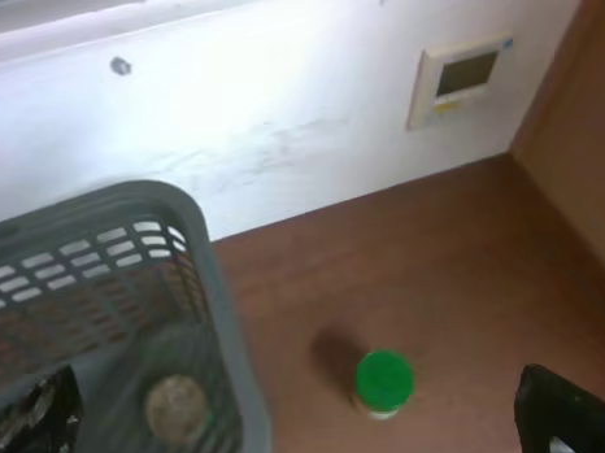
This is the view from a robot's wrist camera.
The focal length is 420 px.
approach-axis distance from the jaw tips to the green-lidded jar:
30 centimetres.
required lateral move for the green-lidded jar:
Right.
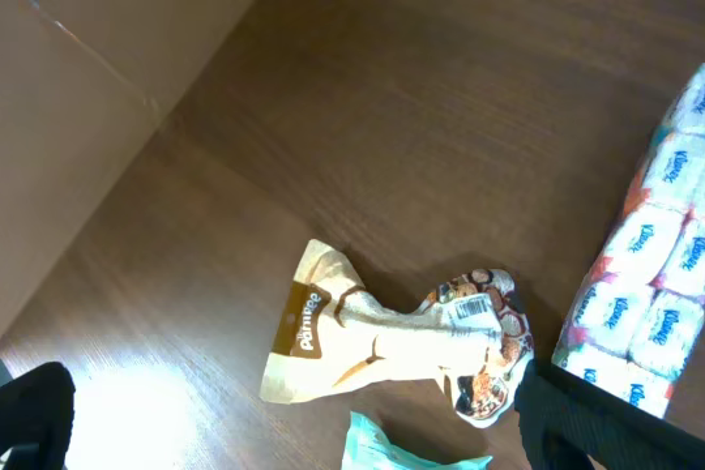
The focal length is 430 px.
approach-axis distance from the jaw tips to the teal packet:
16 centimetres.
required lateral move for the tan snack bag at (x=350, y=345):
Right.
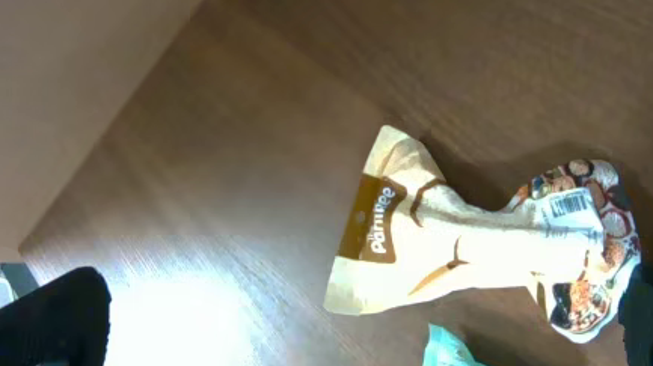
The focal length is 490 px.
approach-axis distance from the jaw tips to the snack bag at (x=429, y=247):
21 centimetres.
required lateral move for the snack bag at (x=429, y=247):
Right.
